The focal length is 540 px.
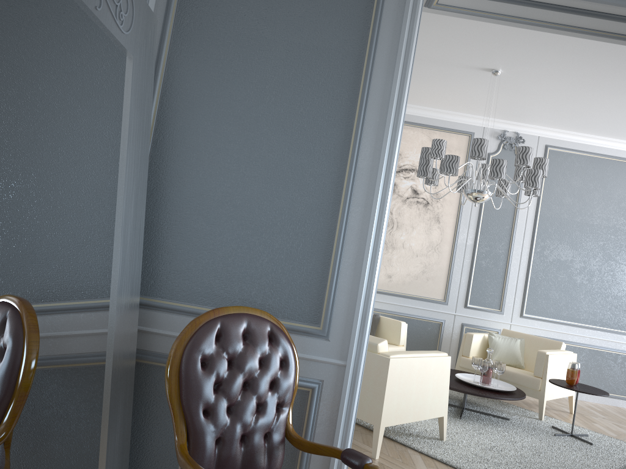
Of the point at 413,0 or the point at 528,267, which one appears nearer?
the point at 413,0

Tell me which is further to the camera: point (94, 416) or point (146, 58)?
point (146, 58)

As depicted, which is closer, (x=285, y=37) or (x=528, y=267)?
(x=285, y=37)

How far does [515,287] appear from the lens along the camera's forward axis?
5668mm

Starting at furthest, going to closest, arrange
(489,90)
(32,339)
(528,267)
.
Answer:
1. (528,267)
2. (489,90)
3. (32,339)

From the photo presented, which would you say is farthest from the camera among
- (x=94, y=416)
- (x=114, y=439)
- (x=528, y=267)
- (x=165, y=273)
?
(x=528, y=267)

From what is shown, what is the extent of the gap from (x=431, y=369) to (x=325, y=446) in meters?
1.71

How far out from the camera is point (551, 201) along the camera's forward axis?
5707mm

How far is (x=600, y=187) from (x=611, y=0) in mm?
4106

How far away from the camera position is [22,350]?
1180mm

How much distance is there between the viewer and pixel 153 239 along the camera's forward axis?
2.03 metres

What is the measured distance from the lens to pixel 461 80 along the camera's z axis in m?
4.73

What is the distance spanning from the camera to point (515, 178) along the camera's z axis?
451 centimetres

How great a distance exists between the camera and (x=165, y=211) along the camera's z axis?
2039 mm

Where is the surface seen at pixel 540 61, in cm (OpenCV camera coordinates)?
(171, -123, 406)

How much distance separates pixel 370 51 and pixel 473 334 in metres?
3.59

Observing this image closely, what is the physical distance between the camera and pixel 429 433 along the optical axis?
3.54m

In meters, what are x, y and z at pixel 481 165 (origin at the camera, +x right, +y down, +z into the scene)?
(1.47, -0.52, 4.73)

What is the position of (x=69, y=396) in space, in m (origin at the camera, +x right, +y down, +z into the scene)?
(-0.64, 0.45, 1.43)

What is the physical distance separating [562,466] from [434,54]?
3.03 m

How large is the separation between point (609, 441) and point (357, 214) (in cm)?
337

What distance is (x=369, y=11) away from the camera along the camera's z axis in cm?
208

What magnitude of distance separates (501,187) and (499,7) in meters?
2.56
